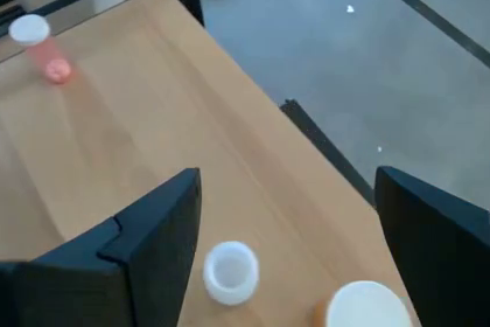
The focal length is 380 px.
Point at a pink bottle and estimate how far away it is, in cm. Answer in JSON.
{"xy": [29, 28], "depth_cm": 28.8}
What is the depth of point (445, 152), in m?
1.45
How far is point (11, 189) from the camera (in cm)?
43.4
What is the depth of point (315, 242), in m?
0.28
